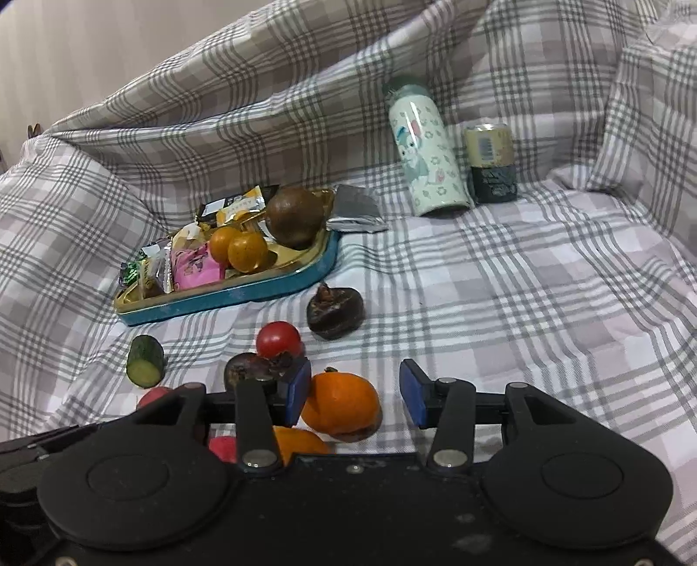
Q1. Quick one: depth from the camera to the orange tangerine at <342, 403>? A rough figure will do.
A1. I'd say 6 inches.

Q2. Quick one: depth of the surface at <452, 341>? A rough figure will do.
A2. I'd say 8 inches.

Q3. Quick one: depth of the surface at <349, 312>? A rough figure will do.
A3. I'd say 9 inches.

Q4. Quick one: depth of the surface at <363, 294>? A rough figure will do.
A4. I'd say 11 inches.

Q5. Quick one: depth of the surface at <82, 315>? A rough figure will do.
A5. I'd say 13 inches.

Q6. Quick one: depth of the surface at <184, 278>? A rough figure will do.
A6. I'd say 13 inches.

